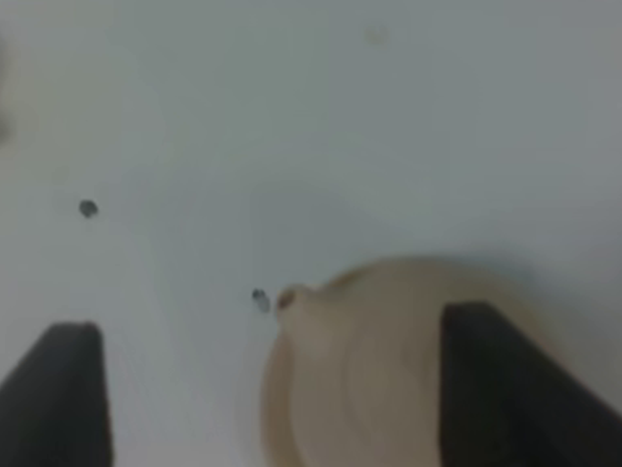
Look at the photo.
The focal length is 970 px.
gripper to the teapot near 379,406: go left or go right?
right

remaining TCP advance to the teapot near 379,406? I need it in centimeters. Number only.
12.7

